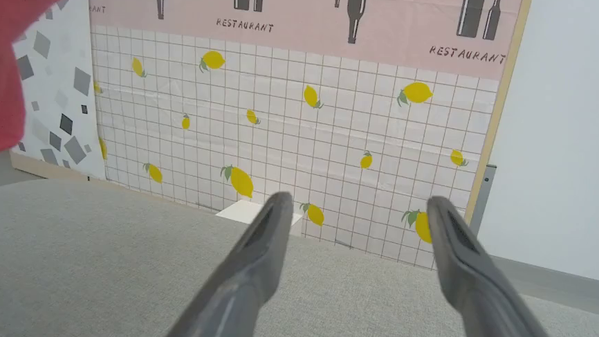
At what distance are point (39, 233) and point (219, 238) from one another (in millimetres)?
211

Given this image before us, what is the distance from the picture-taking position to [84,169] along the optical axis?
138.3cm

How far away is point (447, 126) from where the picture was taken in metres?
0.808

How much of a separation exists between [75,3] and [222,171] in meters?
0.720

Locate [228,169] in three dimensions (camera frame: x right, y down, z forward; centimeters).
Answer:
(-21.7, 0.5, 111.1)

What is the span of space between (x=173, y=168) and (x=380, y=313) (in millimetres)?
1002

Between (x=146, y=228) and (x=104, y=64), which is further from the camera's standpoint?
(x=104, y=64)

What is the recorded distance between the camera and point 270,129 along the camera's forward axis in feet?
3.319

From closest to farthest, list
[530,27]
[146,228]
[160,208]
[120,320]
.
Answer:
[120,320], [146,228], [160,208], [530,27]

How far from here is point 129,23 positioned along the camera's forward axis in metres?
1.110

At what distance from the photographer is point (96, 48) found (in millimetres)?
1191

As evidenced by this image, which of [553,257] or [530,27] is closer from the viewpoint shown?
[530,27]

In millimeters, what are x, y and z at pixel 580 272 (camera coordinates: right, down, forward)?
(849, 318, 916)

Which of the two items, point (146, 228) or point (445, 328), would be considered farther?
point (146, 228)

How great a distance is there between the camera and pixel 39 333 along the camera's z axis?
11.87 inches

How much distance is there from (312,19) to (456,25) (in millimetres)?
358

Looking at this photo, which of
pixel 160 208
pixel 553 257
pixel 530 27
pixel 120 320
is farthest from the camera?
pixel 553 257

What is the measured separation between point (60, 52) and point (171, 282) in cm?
123.4

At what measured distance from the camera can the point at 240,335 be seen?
0.075 m

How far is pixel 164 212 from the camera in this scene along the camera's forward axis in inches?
21.08

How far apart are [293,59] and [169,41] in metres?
0.405

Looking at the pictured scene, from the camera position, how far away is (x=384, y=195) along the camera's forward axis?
0.920 m

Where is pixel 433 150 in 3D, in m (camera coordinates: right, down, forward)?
(0.342, -0.046, 0.836)
